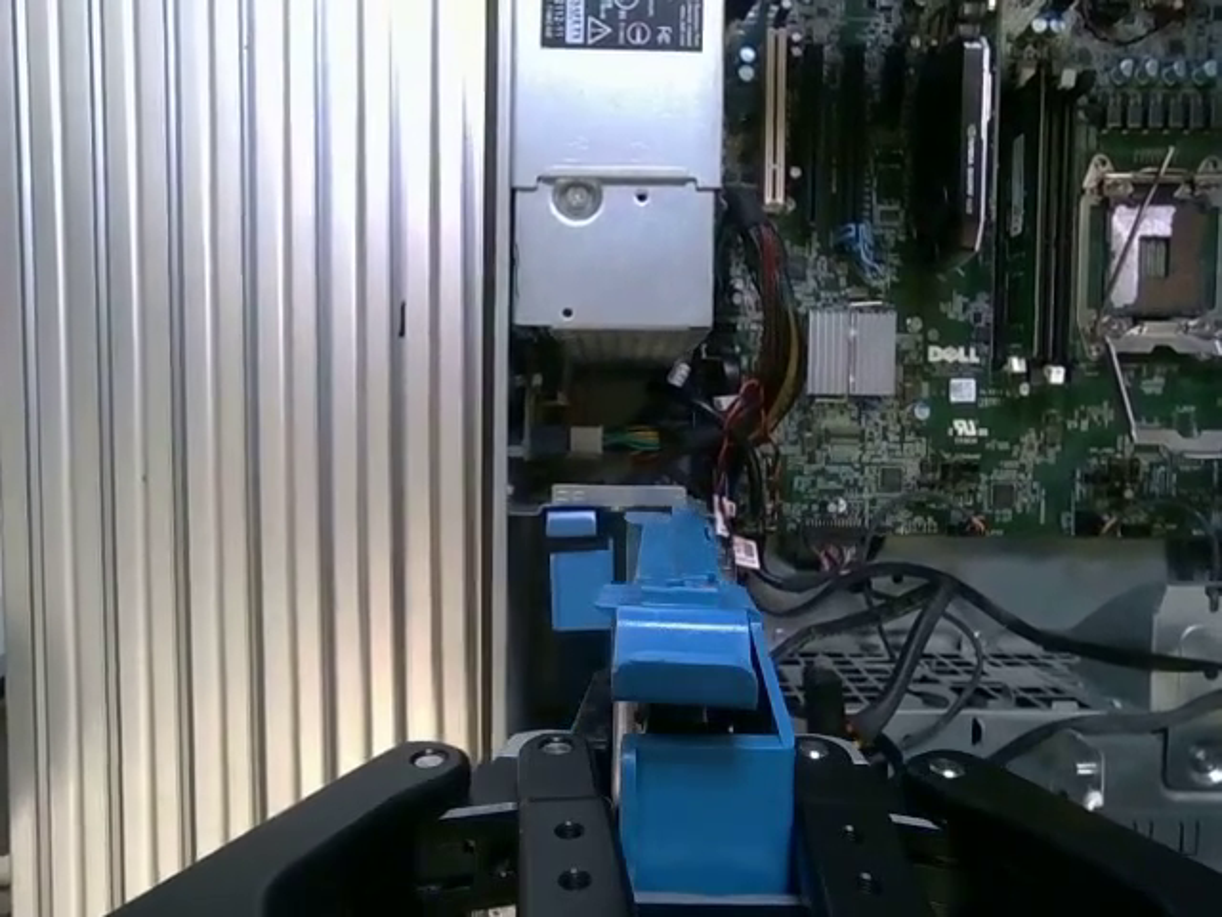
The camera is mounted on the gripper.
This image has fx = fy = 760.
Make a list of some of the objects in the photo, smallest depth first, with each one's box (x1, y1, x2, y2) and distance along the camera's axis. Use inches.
- silver power supply: [512, 0, 724, 363]; 9.2 in
- black cable: [987, 690, 1222, 766]; 10.6 in
- black cable: [897, 613, 985, 751]; 12.2 in
- green motherboard: [777, 0, 1222, 535]; 14.4 in
- black cable: [748, 548, 836, 617]; 15.0 in
- black cable: [771, 583, 938, 663]; 15.4 in
- black cable: [758, 564, 880, 627]; 15.5 in

